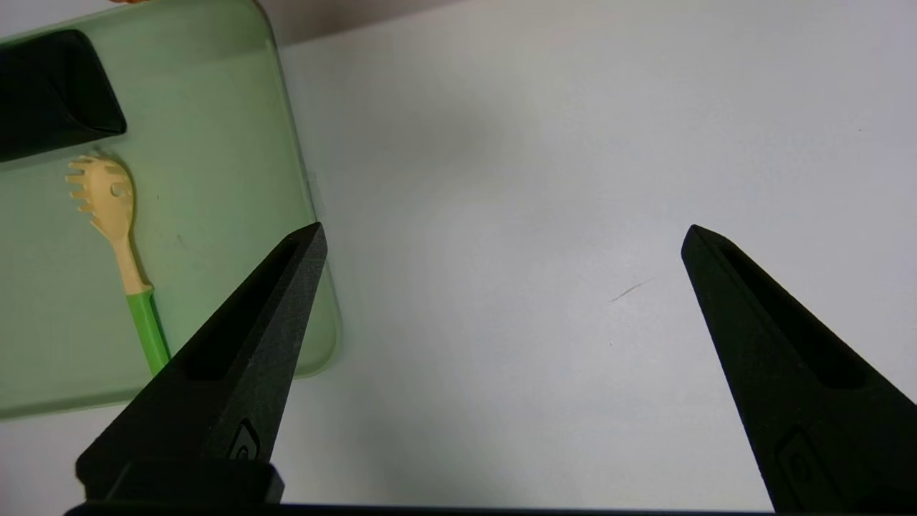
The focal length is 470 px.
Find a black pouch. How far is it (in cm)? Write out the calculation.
Pixel: (59, 102)
Edge pixels: (38, 37), (64, 147)
Size in the image = √((64 − 38)² + (147 − 37)²) = 113 px
Physical size ≈ 7.2 cm
Distance from the camera = focal length × physical size ÷ size in the image = 470 × 7.2 ÷ 113 = 29.9 cm
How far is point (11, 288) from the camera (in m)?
0.356
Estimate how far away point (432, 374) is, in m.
0.336
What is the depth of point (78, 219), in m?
0.340
